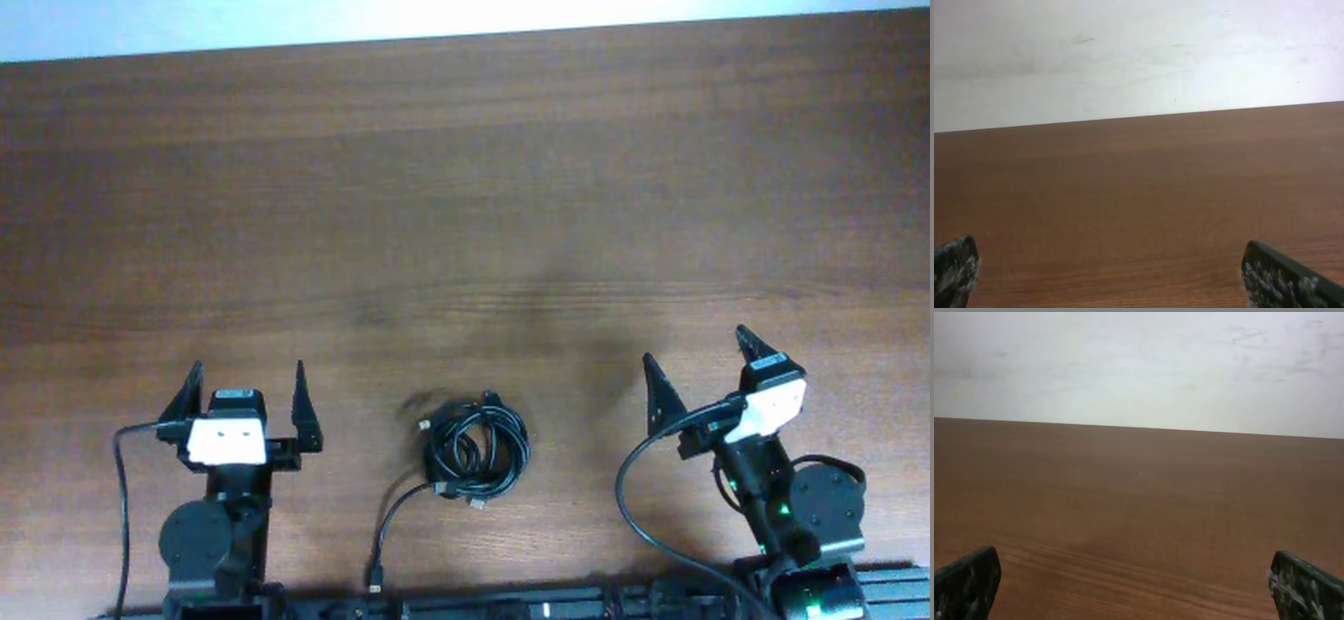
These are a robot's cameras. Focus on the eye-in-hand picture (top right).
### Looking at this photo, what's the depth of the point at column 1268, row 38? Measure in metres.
0.575 m

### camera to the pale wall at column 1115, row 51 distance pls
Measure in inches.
22.0 in

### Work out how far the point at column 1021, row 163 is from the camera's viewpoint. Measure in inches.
18.7 in

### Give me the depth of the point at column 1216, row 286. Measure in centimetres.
27.2 cm

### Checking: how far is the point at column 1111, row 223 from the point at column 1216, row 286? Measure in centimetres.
13.8 cm

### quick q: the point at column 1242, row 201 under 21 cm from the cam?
no

